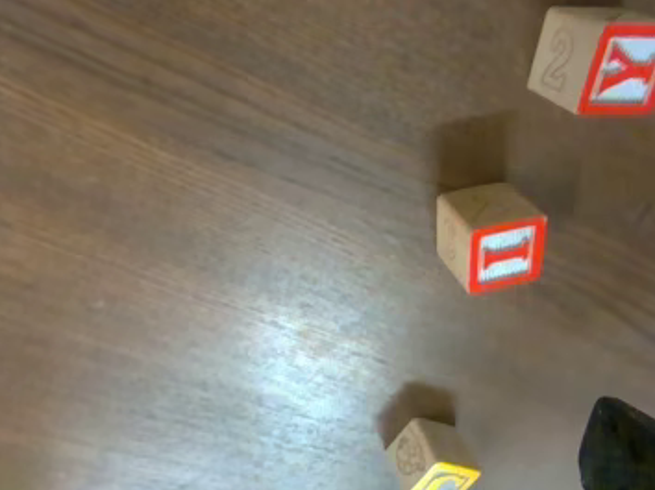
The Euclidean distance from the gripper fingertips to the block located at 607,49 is 7.0 inches.
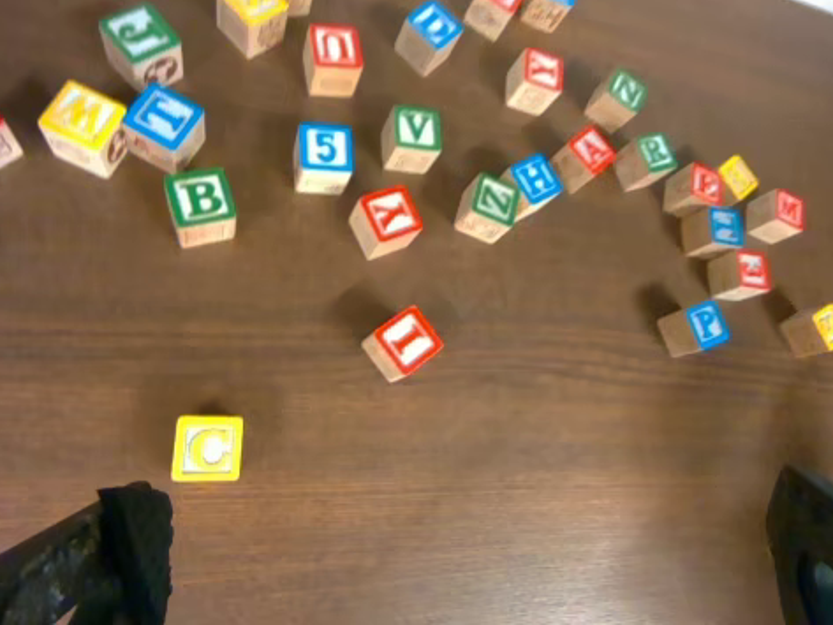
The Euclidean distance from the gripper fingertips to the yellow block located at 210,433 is 8.4 inches.
